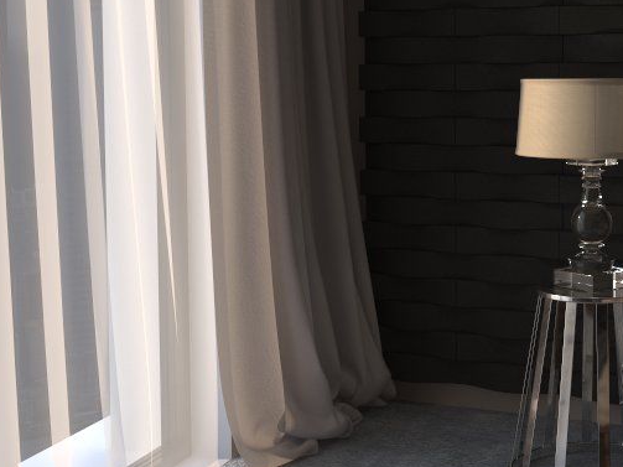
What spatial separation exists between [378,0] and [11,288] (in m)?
1.97

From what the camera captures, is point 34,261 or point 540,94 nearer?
point 34,261

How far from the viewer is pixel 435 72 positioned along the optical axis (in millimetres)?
3967

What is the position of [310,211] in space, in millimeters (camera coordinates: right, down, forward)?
(-2, -78, 3856)

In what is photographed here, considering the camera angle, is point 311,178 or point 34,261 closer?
point 34,261

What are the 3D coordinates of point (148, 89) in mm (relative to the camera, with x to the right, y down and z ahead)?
(-431, -389, 3037)

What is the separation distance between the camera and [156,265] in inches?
124

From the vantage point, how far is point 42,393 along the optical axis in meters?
2.67

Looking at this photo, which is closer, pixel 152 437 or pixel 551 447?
pixel 152 437

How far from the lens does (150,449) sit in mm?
3145

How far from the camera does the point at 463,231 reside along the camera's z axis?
3.98 metres

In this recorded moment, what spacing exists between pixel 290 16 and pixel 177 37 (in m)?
0.64

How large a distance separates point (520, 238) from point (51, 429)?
1840 millimetres

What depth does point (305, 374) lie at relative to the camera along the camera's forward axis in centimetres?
369

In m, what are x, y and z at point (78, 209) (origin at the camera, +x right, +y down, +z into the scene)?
(-0.55, -0.06, 2.77)

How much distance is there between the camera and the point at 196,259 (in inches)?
132

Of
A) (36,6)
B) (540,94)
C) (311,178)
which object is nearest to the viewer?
(36,6)

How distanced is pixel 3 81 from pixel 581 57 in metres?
1.98

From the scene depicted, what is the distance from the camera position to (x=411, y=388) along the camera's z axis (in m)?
4.27

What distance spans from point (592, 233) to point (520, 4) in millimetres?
998

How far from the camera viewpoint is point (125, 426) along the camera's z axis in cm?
309

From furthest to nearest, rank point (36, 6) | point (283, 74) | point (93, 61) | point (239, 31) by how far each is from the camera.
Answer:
1. point (283, 74)
2. point (239, 31)
3. point (93, 61)
4. point (36, 6)

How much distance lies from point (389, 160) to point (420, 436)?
1.01 m
